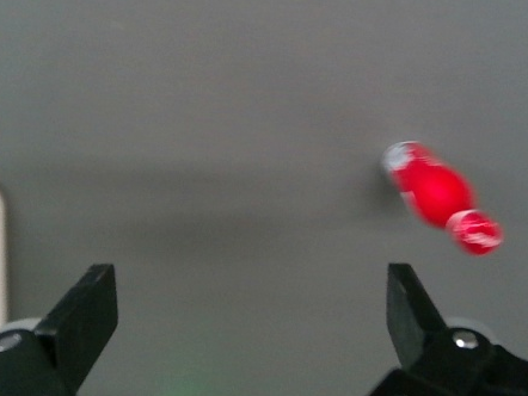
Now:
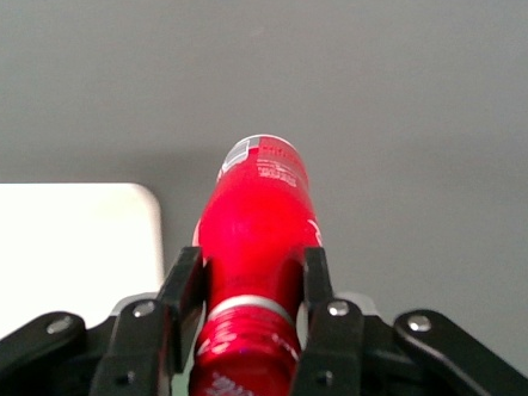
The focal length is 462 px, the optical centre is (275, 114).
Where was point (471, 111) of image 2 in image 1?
[384, 126]
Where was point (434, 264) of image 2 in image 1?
[346, 278]
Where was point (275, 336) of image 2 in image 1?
moved
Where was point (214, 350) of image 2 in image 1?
moved
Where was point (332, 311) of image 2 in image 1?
on the gripper
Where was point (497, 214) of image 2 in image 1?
[411, 231]
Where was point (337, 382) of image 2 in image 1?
on the gripper
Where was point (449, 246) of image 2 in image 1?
[362, 261]
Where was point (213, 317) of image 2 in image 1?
moved
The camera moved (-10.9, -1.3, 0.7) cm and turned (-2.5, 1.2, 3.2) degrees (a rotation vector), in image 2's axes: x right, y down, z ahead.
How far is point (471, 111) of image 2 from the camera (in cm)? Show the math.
Same point in image 1: (384, 126)
Lens distortion: small
Corrected for the turn = (384, 126) rotated by (2.5, -1.2, -3.2) degrees = (374, 100)
Shift in x = 374 - 471 = -97 px
Pixels from centre = 374 - 275 = 99 px
Depth = (focal length · move right - pixels from centre · move ahead) / shift = (462 · (-10.9) - 99 · 0.7) / (-97) = (-5035.8 - 69.3) / (-97) = -5105.1 / (-97) = 52.6 cm
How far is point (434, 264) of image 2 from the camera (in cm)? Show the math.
Same point in image 1: (346, 278)
Lens distortion: small
Corrected for the turn = (346, 278) rotated by (2.5, -1.2, -3.2) degrees = (344, 251)
Shift in x = 344 - 434 = -90 px
Pixels from centre = 344 - 275 = 69 px
Depth = (focal length · move right - pixels from centre · move ahead) / shift = (462 · (-10.9) - 69 · 0.7) / (-90) = (-5035.8 - 48.3) / (-90) = -5084.1 / (-90) = 56.5 cm
